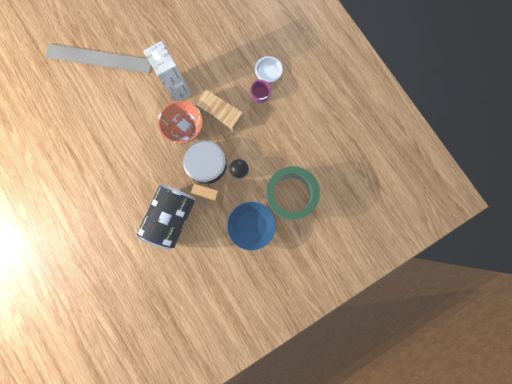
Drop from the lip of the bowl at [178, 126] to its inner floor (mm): 38
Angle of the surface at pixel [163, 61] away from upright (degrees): 90
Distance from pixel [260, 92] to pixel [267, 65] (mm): 64
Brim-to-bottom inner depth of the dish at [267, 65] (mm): 7
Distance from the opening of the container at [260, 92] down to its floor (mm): 21
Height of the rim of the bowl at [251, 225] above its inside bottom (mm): 26
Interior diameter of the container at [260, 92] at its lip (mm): 38
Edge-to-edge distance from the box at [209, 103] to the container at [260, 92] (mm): 42
